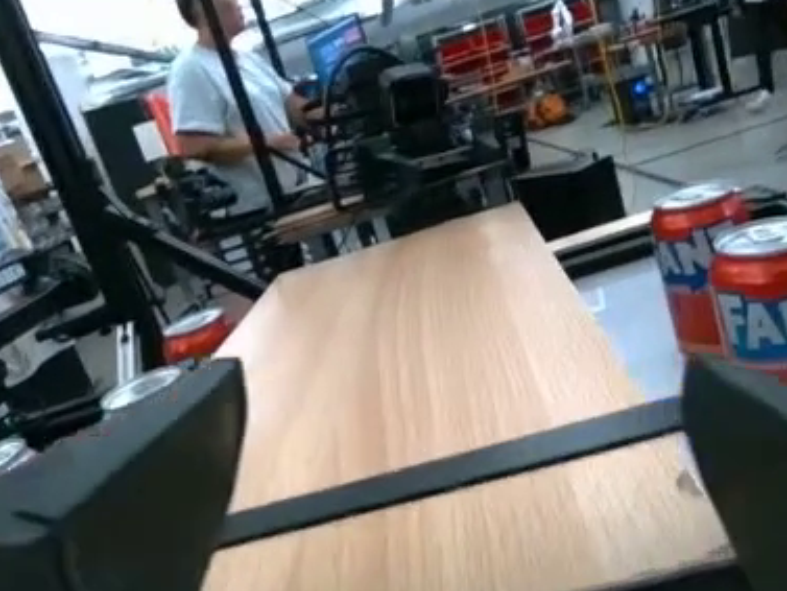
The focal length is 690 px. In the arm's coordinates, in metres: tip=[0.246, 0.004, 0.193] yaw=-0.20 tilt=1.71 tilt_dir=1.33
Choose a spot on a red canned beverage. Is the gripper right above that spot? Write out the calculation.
Red canned beverage: at (779, 266)
Spot straight below the gripper: below the image
Gap right in the image ≈ 0.156 m
Gap up in the image ≈ 0.236 m
Image right, in the arm's axes = (cos(yaw), sin(yaw)) = (cos(-0.20), sin(-0.20)) = (0.980, -0.199)
Image up, in the arm's axes = (-sin(yaw), cos(yaw)) = (0.199, 0.980)
Move = gap right × image right + gap up × image up = 0.156 × (0.980, -0.199) + 0.236 × (0.199, 0.980) = (0.200, 0.200) m
Goal = tip + move = (0.246, 0.004) + (0.200, 0.200) = (0.446, 0.204) m
Length of the move = √(0.200² + 0.200²) = 0.283 m
Lined up (within 0.02 m)? 0.283 ≥ 0.02, so no
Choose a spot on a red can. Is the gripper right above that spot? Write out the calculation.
Red can: at (696, 214)
Spot straight below the gripper: below the image
Gap right in the image ≈ 0.169 m
Gap up in the image ≈ 0.370 m
Image right, in the arm's axes = (cos(yaw), sin(yaw)) = (cos(-0.20), sin(-0.20)) = (0.980, -0.199)
Image up, in the arm's axes = (-sin(yaw), cos(yaw)) = (0.199, 0.980)
Move = gap right × image right + gap up × image up = 0.169 × (0.980, -0.199) + 0.370 × (0.199, 0.980) = (0.239, 0.329) m
Goal = tip + move = (0.246, 0.004) + (0.239, 0.329) = (0.485, 0.333) m
Length of the move = √(0.239² + 0.329²) = 0.407 m
Lined up (within 0.02 m)? 0.407 ≥ 0.02, so no
